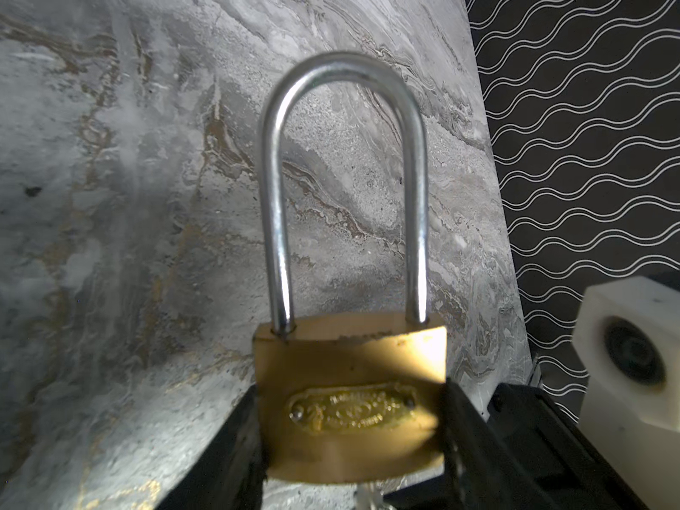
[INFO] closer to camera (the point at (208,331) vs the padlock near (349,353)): the padlock near (349,353)
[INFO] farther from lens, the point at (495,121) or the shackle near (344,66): the point at (495,121)
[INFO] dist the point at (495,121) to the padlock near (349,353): 59.0 centimeters
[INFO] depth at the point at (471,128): 41.5 centimeters
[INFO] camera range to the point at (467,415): 7.6 centimeters
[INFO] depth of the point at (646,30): 35.7 centimeters
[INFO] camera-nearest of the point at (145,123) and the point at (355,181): the point at (145,123)
